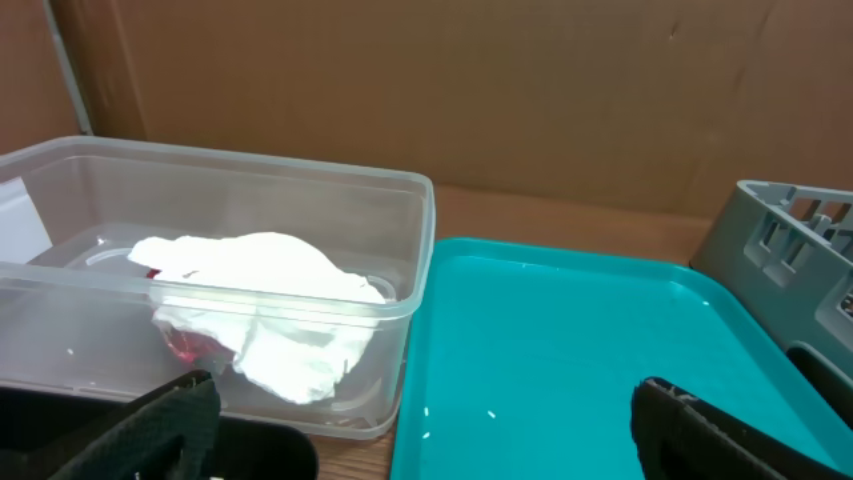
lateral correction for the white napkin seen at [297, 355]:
left
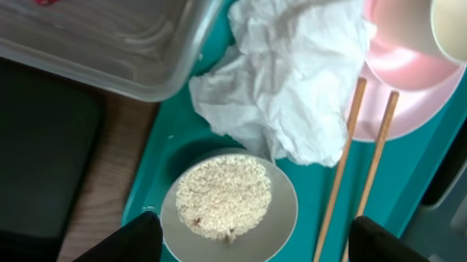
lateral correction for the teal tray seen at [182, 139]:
left
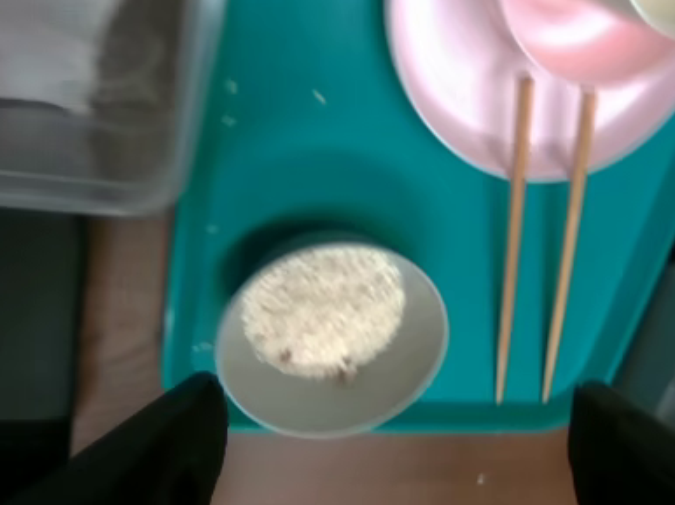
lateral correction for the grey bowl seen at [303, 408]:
left
